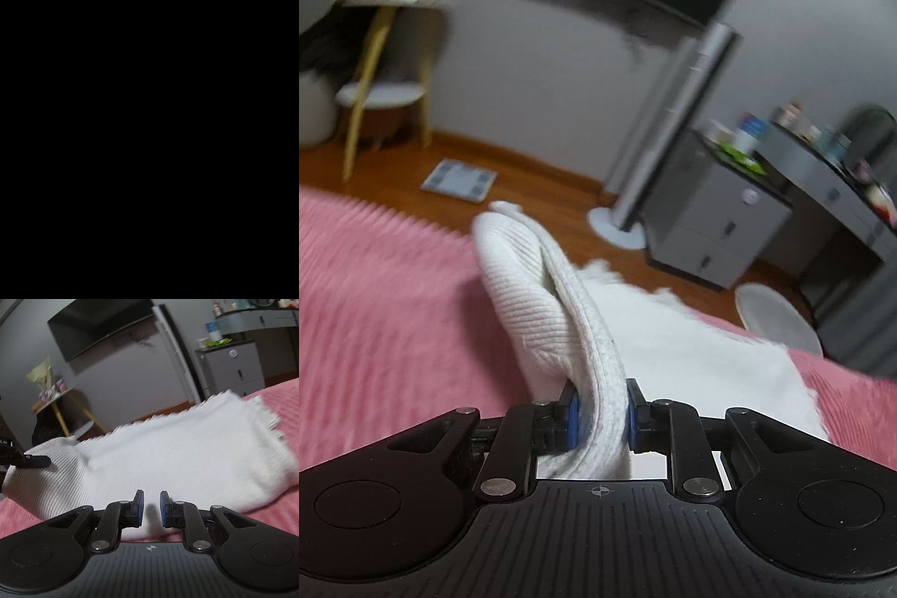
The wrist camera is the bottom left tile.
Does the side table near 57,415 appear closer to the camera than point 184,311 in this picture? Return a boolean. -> False
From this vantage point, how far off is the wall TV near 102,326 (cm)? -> 119 centimetres.
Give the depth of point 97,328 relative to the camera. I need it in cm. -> 120 centimetres.
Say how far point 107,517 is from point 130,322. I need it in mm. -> 1560 millimetres.
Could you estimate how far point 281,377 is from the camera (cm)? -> 129 centimetres.
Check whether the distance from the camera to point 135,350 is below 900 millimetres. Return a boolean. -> False
